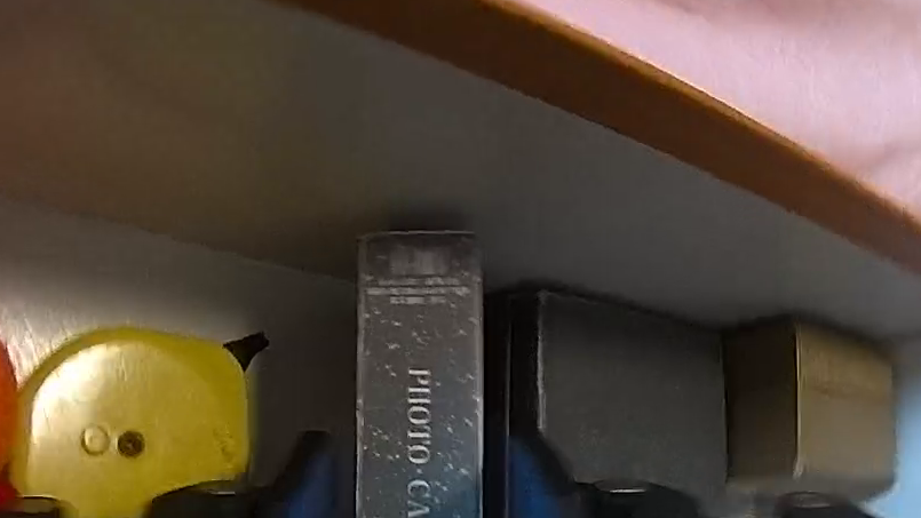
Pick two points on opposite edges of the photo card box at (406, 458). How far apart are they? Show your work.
Actual span ≈ 2.0 cm
Opposite edges: (356, 459), (482, 458)
Span in pixels = √((482 - 356)² + (459 - 458)²) = 126 px
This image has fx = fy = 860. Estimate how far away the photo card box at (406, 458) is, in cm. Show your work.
Depth = focal length · actual span / span in pixels = 860 · 2.0 / 126 = 13.7 cm
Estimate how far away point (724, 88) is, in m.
0.278
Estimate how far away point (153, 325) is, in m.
0.174
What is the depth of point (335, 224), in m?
0.168
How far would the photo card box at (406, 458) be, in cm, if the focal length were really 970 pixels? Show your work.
Depth = focal length · actual span / span in pixels = 970 · 2.0 / 126 = 15.4 cm
